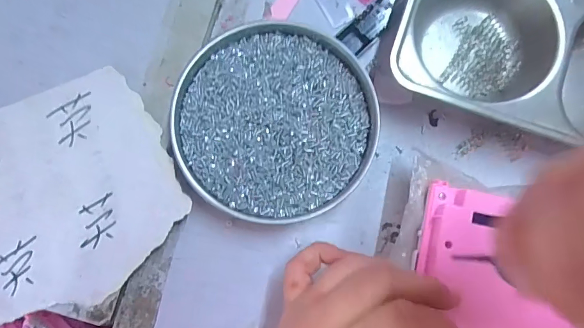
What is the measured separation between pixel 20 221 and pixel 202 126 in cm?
13.7

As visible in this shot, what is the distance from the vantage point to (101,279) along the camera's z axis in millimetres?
267

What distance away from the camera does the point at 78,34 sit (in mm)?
296

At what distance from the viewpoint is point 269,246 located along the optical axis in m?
0.287

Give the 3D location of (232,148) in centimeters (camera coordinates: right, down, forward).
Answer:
(-4.1, -1.1, 28.1)

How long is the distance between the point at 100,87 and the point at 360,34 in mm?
191

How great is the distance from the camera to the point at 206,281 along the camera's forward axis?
28.1 cm

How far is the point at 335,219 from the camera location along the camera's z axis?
0.290 metres

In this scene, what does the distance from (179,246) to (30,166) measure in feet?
0.377

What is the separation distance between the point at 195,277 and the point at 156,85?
0.452 feet

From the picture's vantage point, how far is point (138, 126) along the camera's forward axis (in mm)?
282

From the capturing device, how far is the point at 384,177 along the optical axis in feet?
0.965

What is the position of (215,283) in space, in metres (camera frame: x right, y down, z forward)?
(-0.053, 0.083, 0.281)

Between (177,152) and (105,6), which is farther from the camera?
(105,6)

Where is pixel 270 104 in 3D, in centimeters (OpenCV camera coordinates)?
(-1.5, -4.2, 29.0)

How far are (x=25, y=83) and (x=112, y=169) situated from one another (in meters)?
0.091

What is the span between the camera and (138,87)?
0.288 m

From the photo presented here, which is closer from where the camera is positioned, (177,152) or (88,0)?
(177,152)

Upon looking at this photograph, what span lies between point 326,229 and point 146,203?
124 millimetres

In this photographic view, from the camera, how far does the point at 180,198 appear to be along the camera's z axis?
0.272 meters
